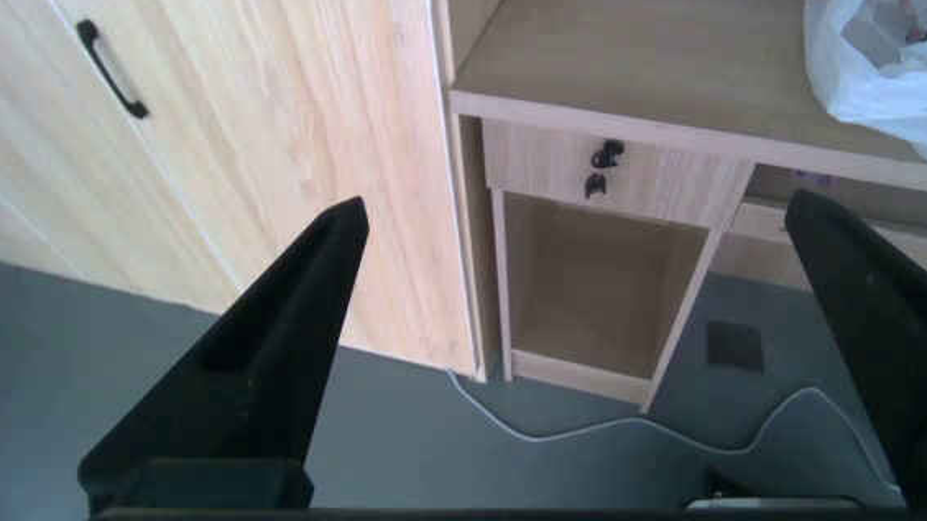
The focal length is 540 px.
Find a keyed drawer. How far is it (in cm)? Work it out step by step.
Pixel: (668, 184)
Edges: (485, 154), (740, 196)
Apparent size = √((740 − 485)² + (196 − 154)²) = 258 px
True size ≈ 28.1 cm
Distance = focal length × true size / apparent size = 540 × 28.1 / 258 = 58.8 cm
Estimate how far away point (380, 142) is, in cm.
62.2
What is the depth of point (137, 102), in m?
0.663
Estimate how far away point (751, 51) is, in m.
0.599
